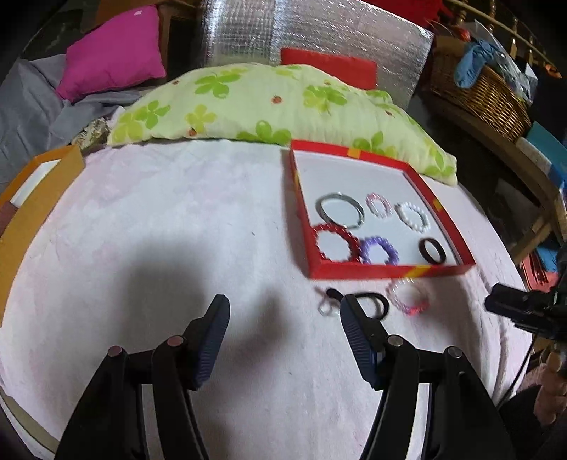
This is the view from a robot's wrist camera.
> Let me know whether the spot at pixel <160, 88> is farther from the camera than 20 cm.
yes
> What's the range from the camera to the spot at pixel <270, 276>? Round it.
21 cm
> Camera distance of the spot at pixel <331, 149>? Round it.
37 cm
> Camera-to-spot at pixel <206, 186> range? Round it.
28 cm
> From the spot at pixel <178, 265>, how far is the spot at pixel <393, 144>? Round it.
47 cm
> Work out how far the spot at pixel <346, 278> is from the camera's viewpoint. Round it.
21 cm
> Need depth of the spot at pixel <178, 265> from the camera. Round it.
19 cm
